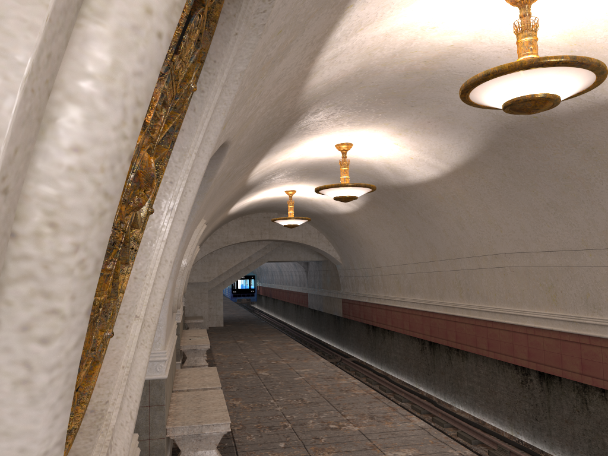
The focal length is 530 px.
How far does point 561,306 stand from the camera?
775 cm

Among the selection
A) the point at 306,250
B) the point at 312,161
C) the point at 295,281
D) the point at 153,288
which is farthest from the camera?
the point at 295,281

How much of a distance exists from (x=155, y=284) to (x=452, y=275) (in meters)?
10.2

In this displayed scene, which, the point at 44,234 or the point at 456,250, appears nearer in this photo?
the point at 44,234

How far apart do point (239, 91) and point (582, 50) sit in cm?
373

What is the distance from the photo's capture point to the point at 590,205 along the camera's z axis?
6.62 meters

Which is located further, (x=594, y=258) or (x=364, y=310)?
(x=364, y=310)

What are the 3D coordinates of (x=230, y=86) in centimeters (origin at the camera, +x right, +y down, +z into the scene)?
(-18, -34, 125)

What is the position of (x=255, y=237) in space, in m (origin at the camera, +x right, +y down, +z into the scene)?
(-1.64, 0.31, 17.83)

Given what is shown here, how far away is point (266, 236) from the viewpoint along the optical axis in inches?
706

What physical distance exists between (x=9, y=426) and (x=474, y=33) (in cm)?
505

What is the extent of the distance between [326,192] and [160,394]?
4.48m

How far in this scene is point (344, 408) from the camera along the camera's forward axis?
24.5 feet

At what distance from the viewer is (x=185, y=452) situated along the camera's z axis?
5065mm

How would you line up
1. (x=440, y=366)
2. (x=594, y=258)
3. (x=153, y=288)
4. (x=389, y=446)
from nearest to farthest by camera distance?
(x=153, y=288), (x=389, y=446), (x=594, y=258), (x=440, y=366)

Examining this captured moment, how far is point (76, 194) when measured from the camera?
0.28m

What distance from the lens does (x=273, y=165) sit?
8.92 meters

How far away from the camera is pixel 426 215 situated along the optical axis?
35.0 ft

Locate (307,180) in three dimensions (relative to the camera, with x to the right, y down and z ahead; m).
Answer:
(0.09, -1.07, 11.97)

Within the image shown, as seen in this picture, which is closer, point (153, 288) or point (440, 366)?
point (153, 288)

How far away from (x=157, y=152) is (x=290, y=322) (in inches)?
1159

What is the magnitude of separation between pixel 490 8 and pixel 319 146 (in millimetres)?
4554

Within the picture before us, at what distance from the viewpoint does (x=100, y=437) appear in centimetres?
93
